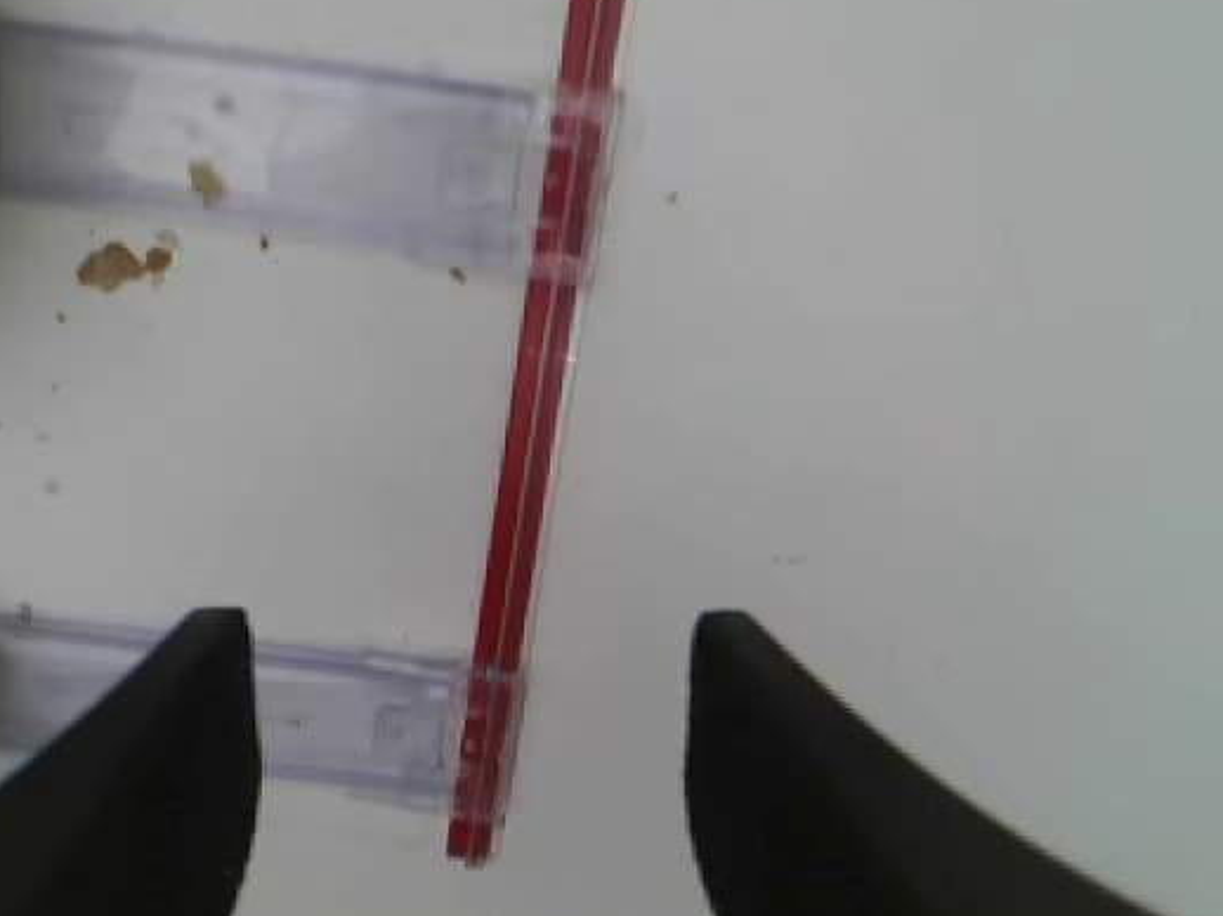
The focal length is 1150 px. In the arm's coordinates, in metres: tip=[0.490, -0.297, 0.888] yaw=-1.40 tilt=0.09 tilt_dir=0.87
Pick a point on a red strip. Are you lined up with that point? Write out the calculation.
Red strip: pixel (532, 459)
Where the gripper would land: (502, 359)
Error right in the picture ≈ 0.007 m
Error up in the picture ≈ -0.023 m
Picture right, in the arm's axes = (cos(yaw), sin(yaw)) = (cos(-1.40), sin(-1.40)) = (0.170, -0.985)
Picture up, in the arm's axes = (-sin(yaw), cos(yaw)) = (0.985, 0.170)
Move = error right × picture right + error up × picture up = 0.007 × (0.170, -0.985) + (-0.023) × (0.985, 0.170) = (-0.021, -0.011) m
Target = tip + move = (0.490, -0.297) + (-0.021, -0.011) = (0.469, -0.308) m
Distance to move = √((-0.021)² + (-0.011)²) = 0.024 m
Lined up (within 0.02 m)? 0.024 ≥ 0.02, so no
